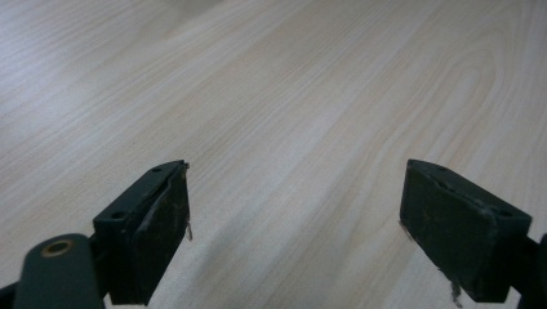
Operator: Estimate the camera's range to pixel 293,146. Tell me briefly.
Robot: The distance from the camera to pixel 293,146 is 15.2 cm.
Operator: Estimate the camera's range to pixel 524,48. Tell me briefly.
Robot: The distance from the camera to pixel 524,48 is 21.3 cm.
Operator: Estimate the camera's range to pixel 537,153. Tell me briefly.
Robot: The distance from the camera to pixel 537,153 is 15.5 cm.
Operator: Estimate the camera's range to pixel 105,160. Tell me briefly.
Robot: The distance from the camera to pixel 105,160 is 14.3 cm.
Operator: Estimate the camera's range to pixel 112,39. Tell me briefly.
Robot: The distance from the camera to pixel 112,39 is 19.9 cm.
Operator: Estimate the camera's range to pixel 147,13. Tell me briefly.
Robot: The distance from the camera to pixel 147,13 is 22.1 cm.
